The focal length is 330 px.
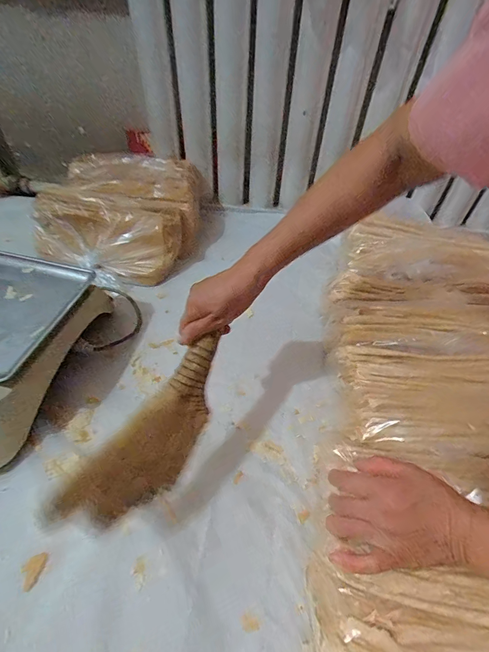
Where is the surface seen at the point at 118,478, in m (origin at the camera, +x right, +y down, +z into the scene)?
(-0.135, 0.164, 0.354)

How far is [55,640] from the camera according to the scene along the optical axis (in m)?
0.36

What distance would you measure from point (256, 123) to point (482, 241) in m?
0.53

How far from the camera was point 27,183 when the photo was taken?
0.97 meters

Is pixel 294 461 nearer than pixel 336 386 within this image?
Yes

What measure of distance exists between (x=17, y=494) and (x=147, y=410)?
0.25 m

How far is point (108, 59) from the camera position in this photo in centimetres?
51.7

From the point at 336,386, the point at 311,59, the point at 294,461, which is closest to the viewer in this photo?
the point at 294,461

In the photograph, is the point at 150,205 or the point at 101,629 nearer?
the point at 101,629

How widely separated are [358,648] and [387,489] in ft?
0.43

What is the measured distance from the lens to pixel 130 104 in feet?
2.30

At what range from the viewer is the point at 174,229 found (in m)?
0.70

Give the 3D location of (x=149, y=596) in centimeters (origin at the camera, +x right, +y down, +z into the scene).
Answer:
(-11.1, 31.5, 38.3)

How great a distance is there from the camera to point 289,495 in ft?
1.50

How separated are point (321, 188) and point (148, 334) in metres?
0.41

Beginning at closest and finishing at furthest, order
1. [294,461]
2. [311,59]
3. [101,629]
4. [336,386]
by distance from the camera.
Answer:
[101,629]
[294,461]
[336,386]
[311,59]

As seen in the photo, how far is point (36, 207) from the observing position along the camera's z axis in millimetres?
711

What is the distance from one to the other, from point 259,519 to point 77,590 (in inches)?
8.97

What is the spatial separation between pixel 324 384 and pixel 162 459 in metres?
0.30

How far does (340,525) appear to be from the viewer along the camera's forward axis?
1.109 feet

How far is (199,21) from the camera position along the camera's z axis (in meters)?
0.70

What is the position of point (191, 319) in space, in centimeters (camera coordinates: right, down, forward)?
(-6.3, -0.8, 39.5)
